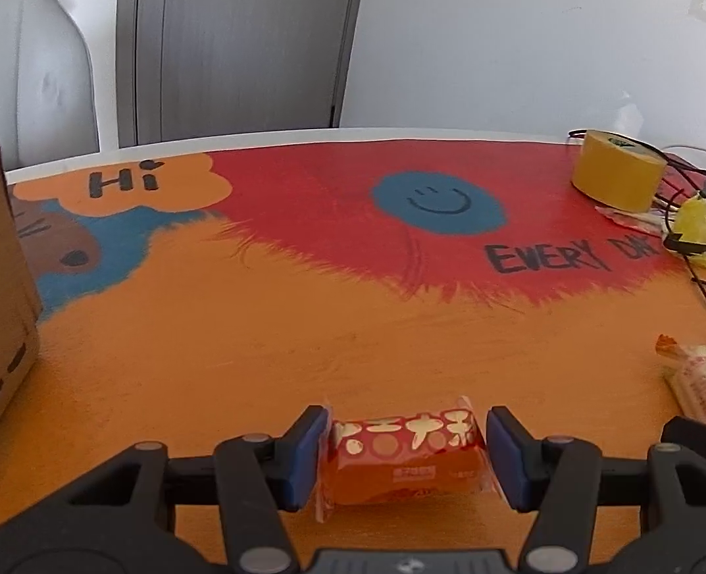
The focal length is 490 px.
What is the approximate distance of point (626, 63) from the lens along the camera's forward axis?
721mm

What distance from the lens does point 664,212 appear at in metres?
0.384

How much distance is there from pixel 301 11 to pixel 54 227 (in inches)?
65.08

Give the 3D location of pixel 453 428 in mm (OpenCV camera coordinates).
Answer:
(28, 40, 134)

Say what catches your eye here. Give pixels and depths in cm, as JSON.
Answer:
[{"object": "small orange foil-wrapped snack pack", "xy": [404, 458], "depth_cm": 12.8}]

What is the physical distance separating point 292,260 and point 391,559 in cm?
20.9

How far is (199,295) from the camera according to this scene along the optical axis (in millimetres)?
228

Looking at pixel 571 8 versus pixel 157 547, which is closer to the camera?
pixel 157 547

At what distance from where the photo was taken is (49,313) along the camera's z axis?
0.671 feet

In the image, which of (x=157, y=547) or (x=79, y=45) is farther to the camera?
(x=79, y=45)

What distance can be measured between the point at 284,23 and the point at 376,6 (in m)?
0.339

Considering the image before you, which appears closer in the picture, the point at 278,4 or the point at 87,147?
the point at 87,147

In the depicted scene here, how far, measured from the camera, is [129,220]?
0.896 ft

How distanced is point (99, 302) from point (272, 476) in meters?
0.161

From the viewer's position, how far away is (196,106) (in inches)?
66.20

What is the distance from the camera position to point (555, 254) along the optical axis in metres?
0.302

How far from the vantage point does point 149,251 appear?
0.823 feet

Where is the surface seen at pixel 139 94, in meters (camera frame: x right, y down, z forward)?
(-0.783, -0.686, 1.553)
